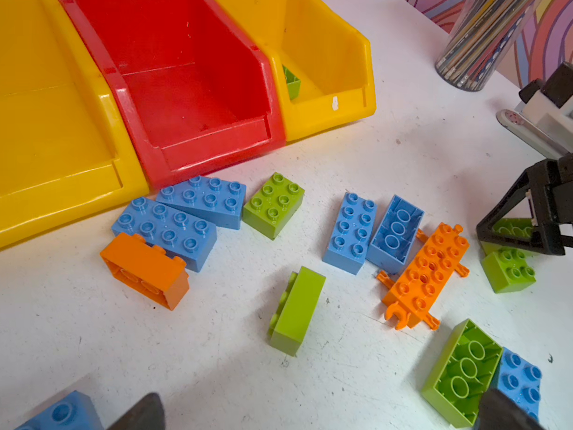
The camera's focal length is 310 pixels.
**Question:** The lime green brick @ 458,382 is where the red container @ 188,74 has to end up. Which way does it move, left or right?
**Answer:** Right

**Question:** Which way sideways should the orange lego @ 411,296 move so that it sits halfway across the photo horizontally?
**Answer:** Left

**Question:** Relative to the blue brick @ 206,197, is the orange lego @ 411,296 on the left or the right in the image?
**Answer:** Right

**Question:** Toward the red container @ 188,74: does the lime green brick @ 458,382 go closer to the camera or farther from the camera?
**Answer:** Farther

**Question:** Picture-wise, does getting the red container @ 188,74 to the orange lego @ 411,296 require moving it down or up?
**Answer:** Down

